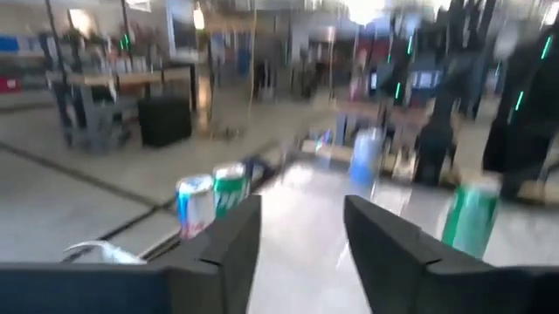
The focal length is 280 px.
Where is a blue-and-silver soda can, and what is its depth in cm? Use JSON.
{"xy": [368, 148], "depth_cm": 61.5}
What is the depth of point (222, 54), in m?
5.05
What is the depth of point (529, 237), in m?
0.52
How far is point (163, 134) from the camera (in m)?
3.69
